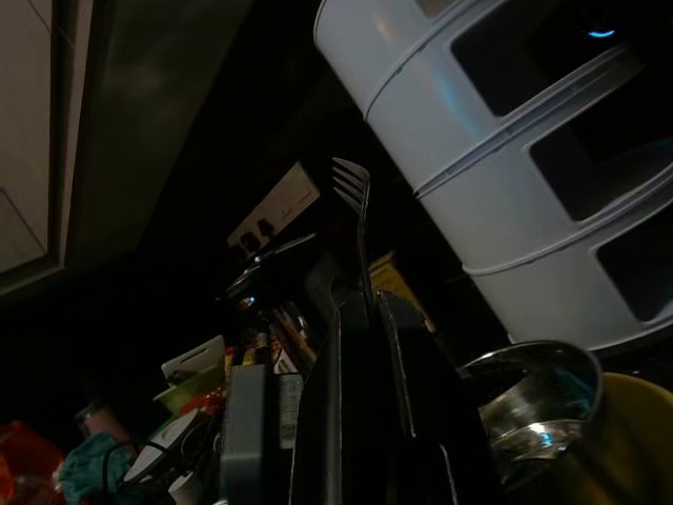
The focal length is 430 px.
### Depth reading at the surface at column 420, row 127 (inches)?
15.4 inches

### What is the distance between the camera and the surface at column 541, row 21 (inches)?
14.2 inches

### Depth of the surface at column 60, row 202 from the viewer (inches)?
29.0 inches

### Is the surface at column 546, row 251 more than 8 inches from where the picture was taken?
Yep

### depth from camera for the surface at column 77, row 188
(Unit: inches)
27.3 inches

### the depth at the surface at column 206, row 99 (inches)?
27.9 inches

